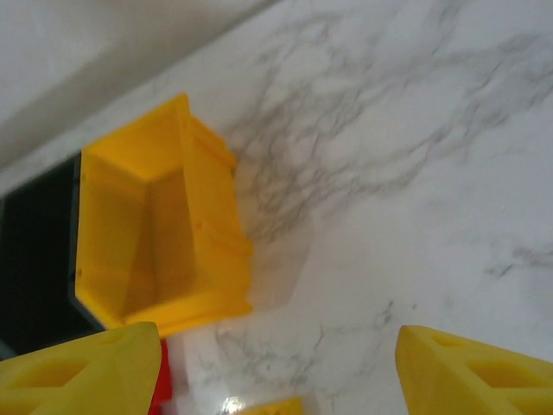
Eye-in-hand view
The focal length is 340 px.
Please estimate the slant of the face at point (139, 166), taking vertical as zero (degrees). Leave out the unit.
3
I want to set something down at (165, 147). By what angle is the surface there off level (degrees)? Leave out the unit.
81
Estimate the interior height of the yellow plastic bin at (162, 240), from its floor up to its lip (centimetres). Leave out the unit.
7.5
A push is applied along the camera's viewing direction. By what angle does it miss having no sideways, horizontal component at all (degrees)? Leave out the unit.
32
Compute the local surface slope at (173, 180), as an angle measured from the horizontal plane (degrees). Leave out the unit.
3
